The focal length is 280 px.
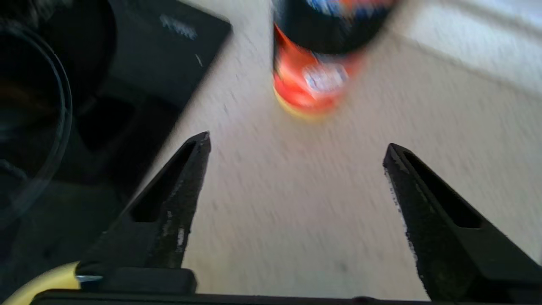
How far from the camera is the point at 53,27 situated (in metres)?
0.22

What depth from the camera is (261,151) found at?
19.7 cm

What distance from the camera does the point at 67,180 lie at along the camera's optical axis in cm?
17.7

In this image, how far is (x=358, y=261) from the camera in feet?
0.56

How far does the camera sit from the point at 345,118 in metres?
0.21

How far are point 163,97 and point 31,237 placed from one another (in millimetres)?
120

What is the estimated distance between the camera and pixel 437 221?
3.26 inches

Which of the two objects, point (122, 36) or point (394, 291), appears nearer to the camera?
point (394, 291)

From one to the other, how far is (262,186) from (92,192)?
10.9 cm

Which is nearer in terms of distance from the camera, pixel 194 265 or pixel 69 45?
pixel 194 265

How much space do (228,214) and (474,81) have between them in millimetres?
228

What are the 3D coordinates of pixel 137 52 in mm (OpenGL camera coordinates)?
(-107, 82, -218)

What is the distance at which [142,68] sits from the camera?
21.4cm

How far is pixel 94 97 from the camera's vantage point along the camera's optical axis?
20.1 cm

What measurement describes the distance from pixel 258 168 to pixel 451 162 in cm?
15.3

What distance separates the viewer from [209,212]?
0.17m

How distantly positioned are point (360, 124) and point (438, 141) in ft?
0.23

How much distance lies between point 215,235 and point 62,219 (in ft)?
0.31

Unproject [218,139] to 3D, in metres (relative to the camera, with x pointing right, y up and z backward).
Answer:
(-0.039, 0.011, -0.199)

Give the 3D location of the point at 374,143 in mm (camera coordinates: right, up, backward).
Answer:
(76, 9, -206)
